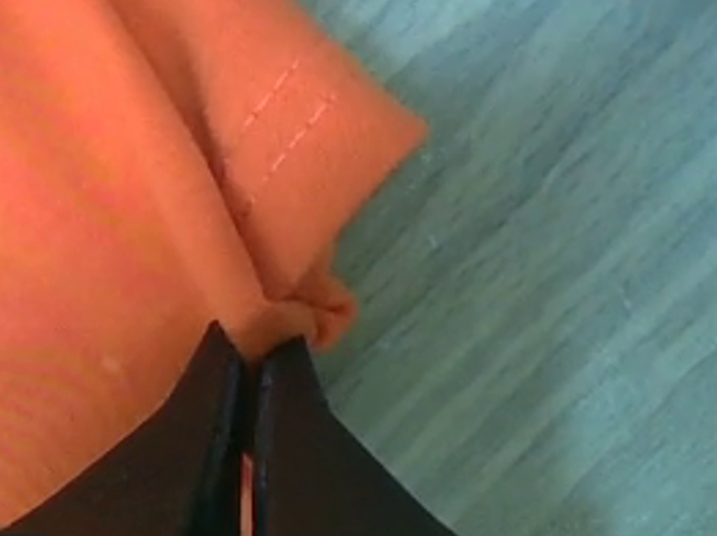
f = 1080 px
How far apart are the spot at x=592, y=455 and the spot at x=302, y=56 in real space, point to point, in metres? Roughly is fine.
I get 0.07 metres.
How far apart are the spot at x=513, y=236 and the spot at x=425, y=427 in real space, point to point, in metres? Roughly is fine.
I get 0.03 metres.
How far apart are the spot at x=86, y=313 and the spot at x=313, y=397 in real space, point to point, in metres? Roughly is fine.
I get 0.04 metres.
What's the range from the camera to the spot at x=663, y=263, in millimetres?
Its depth is about 147 millimetres.
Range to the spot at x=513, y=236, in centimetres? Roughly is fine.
Its depth is about 15 centimetres.
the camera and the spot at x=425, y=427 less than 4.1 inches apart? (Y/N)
N
